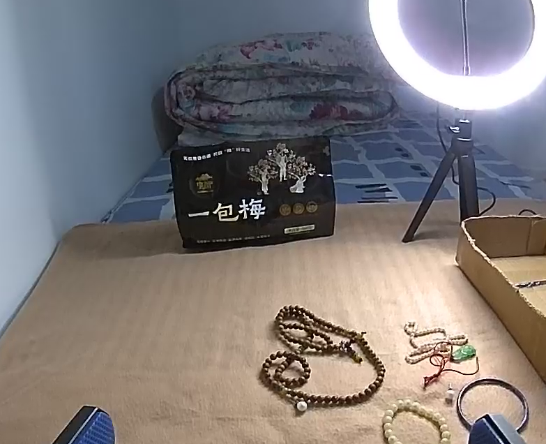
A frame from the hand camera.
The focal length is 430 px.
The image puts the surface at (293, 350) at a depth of forty-two centimetres.
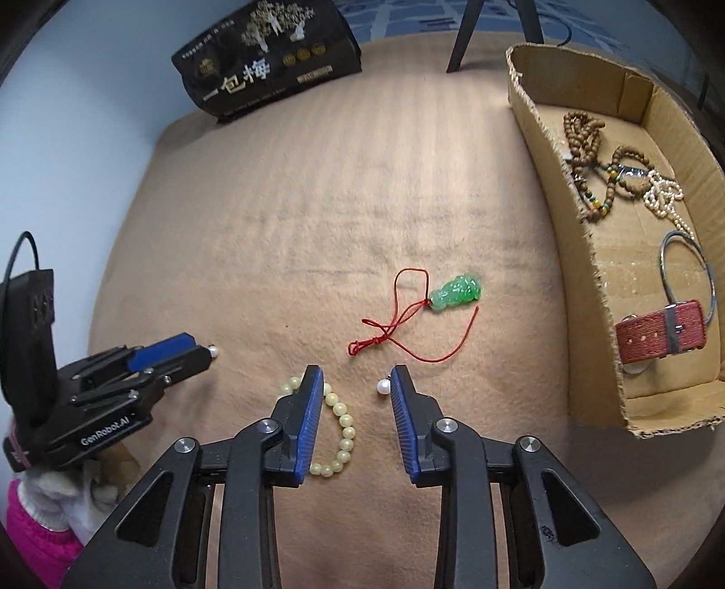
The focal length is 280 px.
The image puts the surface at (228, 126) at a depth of thirty-two centimetres.
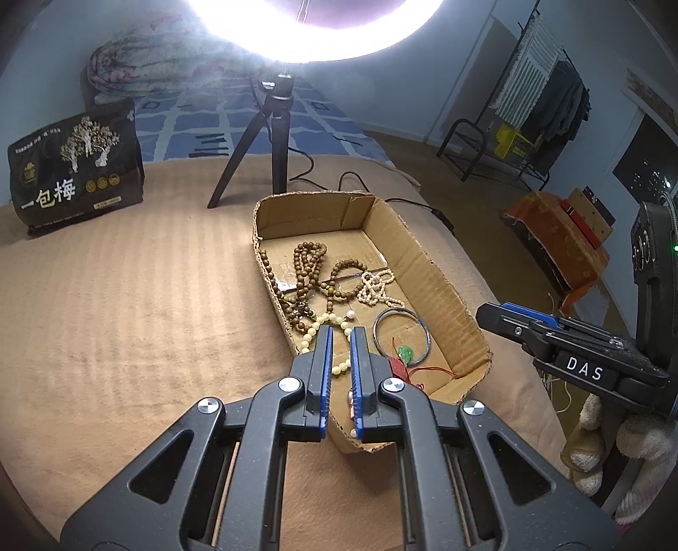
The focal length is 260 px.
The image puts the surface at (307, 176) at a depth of forty-two centimetres.
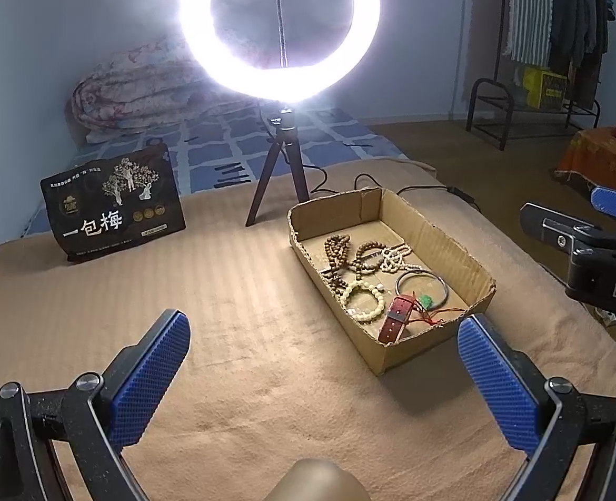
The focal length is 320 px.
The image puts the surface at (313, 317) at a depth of thirty-eight centimetres.
